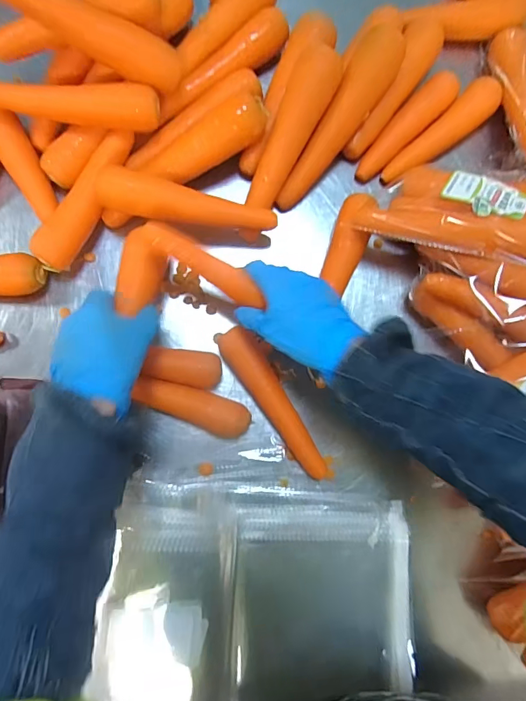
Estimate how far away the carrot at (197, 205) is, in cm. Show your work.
Endpoints: (95, 184), (276, 226)
Physical size ≈ 19.1 cm
Apparent size = √((276 − 95)² + (226 − 184)²) = 186 px
Focal length ≈ 430 px
Depth = focal length × physical size ÷ apparent size = 430 × 19.1 ÷ 186 = 44.2 cm
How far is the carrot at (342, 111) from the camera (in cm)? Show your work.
Endpoints: (390, 22), (289, 210)
Physical size ≈ 23.4 cm
Apparent size = √((390 − 289)² + (210 − 22)²) = 213 px
Depth = focal length × physical size ÷ apparent size = 430 × 23.4 ÷ 213 = 47.2 cm
